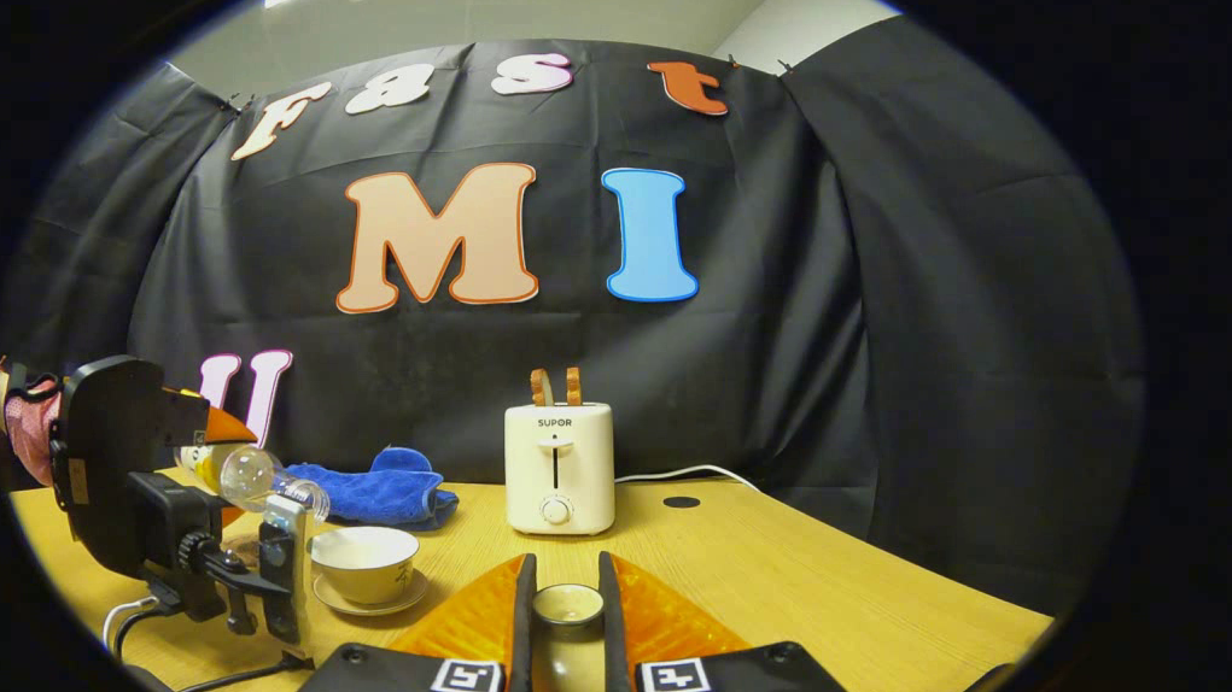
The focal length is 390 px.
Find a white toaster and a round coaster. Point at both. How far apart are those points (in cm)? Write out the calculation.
White toaster: pixel (556, 433), depth ≈ 43.1 cm
Round coaster: pixel (326, 593), depth ≈ 22.0 cm
Offset in the image plane ≈ 21.9 cm
Depth offset = 43.1 − 22.0 = 21.1 cm
Distance = √(offset in the image plane² + depth offset²) = √(21.9² + 21.1²) = 30.4 cm
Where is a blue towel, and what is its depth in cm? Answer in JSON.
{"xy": [391, 497], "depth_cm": 44.7}
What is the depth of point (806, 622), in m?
0.19
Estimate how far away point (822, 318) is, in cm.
60.5
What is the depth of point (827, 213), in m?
0.61
